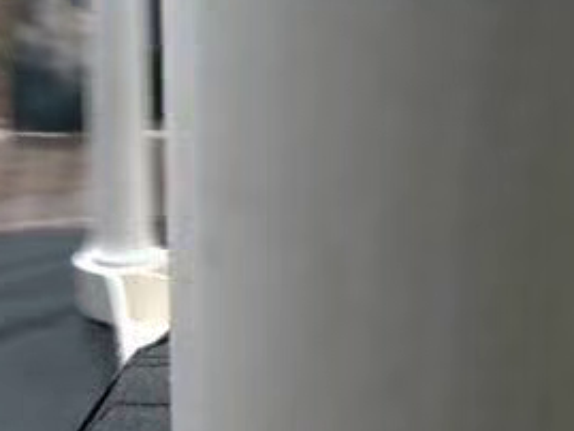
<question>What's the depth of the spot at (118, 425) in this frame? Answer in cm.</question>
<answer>7.5 centimetres</answer>
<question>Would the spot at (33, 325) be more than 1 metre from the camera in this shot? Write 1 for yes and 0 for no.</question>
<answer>0</answer>
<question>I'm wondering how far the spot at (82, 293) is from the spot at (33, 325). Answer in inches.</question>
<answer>2.9 inches</answer>
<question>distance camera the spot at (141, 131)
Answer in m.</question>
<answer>0.440 metres</answer>
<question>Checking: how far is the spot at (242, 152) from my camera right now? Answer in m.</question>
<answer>0.056 metres</answer>
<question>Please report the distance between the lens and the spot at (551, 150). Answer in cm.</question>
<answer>5.1 centimetres</answer>
